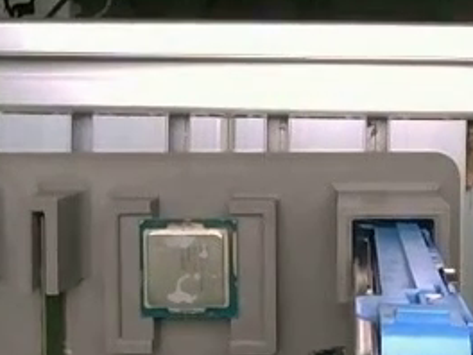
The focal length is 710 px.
- Find the depth of the processor chip at column 185, row 253. (in cm) Tell me briefly.
- The processor chip at column 185, row 253 sits about 26.6 centimeters away.
- I'm wondering whether the processor chip at column 185, row 253 is less wide than 1.5 centimeters.
- no
